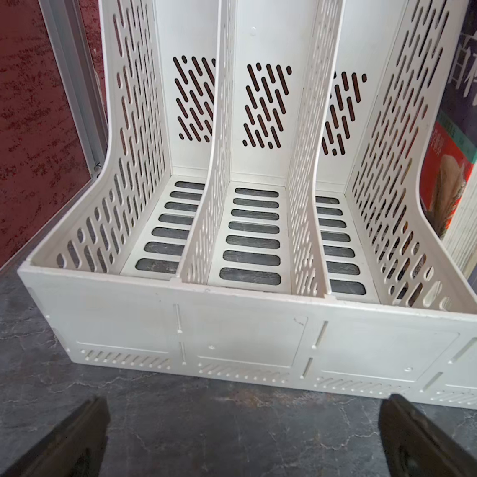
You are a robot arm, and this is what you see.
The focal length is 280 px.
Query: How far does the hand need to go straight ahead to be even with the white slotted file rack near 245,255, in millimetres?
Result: Estimated 191 mm.
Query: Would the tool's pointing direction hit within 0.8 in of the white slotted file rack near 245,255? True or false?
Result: False
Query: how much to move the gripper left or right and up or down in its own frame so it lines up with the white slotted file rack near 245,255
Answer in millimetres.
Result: Shift 2 mm to the right and 46 mm down.
